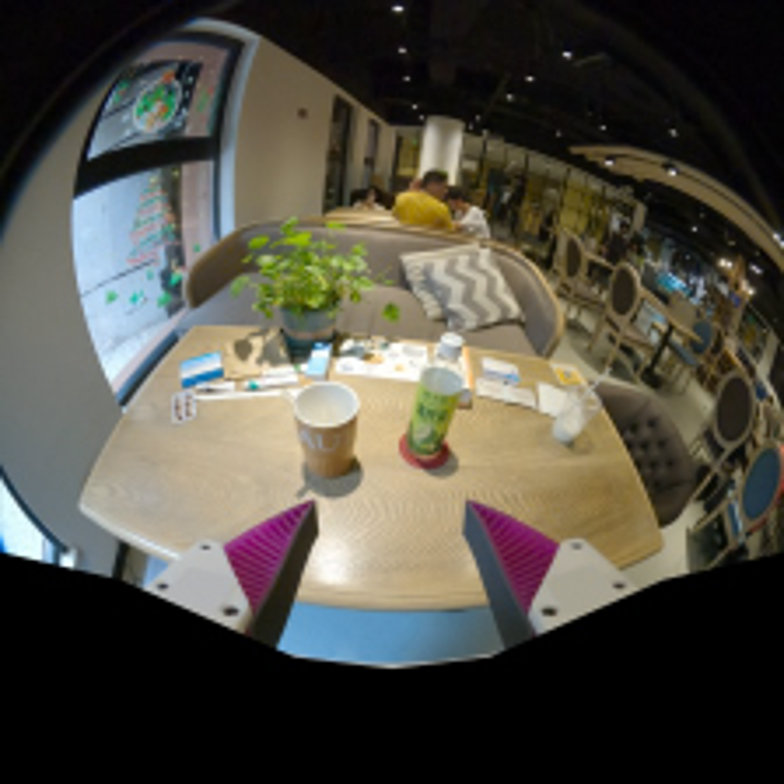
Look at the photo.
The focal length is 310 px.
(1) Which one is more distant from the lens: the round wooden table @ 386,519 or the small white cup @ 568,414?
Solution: small white cup
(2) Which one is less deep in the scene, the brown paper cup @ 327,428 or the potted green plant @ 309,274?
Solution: brown paper cup
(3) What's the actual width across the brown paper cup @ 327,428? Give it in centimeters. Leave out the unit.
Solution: 7.3
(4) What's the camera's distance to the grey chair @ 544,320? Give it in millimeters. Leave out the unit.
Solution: 1264
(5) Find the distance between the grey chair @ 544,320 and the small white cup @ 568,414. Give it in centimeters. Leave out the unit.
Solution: 88.1
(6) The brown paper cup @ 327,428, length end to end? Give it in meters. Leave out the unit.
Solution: 0.143
